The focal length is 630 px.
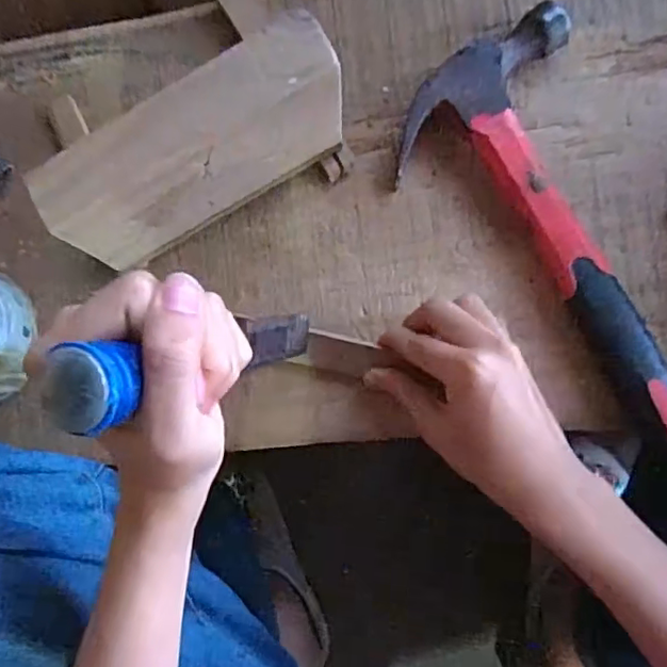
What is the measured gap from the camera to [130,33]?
0.443 m

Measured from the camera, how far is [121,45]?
17.40 inches

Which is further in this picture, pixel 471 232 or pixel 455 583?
pixel 455 583

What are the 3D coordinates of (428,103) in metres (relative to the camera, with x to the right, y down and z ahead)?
(0.055, -0.137, 0.403)

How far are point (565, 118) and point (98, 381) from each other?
0.358m

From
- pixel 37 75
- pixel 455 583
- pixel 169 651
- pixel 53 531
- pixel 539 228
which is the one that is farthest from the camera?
pixel 455 583

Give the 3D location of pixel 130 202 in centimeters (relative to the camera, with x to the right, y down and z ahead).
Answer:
(-10.8, -6.8, 32.9)

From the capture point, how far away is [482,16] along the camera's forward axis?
428 millimetres

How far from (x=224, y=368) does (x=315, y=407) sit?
0.190 metres

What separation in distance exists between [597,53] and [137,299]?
35.5cm

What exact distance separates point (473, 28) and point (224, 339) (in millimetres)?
303

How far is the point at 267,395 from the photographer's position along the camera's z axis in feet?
1.354

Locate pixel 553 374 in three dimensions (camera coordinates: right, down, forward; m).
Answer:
(0.136, 0.028, 0.409)

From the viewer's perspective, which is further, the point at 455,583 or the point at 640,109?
the point at 455,583

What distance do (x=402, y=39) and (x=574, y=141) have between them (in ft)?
0.416

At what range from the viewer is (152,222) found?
361 mm

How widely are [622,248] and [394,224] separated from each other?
13.8cm

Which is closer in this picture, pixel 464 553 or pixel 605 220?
pixel 605 220

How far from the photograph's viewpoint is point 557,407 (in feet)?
1.339

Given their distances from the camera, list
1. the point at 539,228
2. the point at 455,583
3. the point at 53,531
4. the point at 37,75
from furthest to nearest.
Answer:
the point at 455,583 → the point at 37,75 → the point at 539,228 → the point at 53,531

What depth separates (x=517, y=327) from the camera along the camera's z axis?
410mm

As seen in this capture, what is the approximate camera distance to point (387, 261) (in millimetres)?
418

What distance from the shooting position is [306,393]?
1.345 feet
